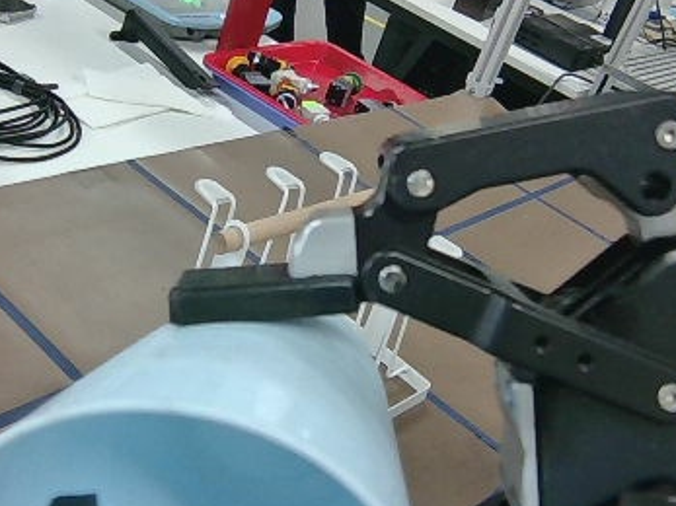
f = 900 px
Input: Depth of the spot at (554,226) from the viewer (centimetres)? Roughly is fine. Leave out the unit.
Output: 111
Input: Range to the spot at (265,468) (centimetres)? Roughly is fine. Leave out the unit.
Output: 19
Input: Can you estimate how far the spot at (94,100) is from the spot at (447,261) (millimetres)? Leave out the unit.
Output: 1047
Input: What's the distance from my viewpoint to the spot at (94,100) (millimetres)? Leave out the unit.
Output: 1149
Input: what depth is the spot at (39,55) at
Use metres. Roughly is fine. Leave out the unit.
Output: 1.21
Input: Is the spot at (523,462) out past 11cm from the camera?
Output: yes
